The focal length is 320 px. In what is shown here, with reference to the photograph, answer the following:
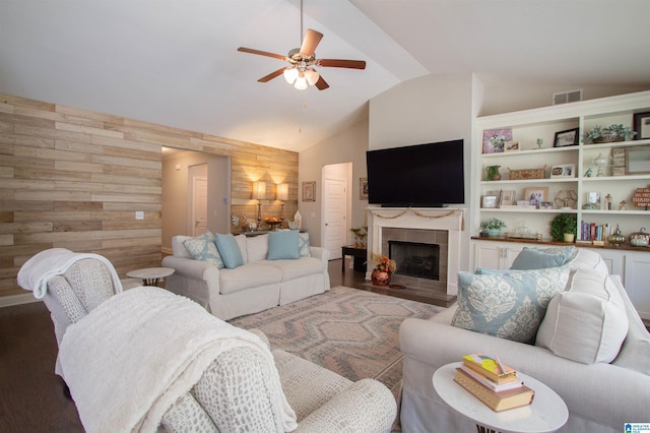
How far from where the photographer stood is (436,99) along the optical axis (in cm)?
478

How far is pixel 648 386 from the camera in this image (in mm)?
1141

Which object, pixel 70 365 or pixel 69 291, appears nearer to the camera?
pixel 70 365

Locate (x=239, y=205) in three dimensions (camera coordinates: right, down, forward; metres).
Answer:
(-1.73, -0.21, 6.41)

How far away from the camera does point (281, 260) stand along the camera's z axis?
4324 millimetres

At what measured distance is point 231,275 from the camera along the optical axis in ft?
11.4

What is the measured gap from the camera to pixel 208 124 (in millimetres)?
5461

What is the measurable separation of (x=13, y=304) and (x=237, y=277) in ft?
9.69

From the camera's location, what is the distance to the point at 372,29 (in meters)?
3.57

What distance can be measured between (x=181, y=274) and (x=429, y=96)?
4279mm

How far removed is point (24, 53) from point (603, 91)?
6620 mm

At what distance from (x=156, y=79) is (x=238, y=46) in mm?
1192

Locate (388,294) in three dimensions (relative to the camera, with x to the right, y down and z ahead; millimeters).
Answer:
(912, 1116, 4574)

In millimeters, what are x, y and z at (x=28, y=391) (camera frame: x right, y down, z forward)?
(-1995, 1181, 2146)

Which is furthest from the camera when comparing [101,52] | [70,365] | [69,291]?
[101,52]

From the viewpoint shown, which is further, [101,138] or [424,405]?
[101,138]

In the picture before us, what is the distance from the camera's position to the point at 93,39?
3188 millimetres

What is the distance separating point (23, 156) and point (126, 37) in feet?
7.04

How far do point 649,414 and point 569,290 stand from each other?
562 millimetres

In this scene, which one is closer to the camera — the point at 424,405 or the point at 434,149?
the point at 424,405

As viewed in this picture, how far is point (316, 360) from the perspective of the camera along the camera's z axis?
2.57 metres

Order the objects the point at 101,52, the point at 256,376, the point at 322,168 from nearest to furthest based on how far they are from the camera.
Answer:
the point at 256,376, the point at 101,52, the point at 322,168

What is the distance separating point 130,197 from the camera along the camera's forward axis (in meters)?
4.84
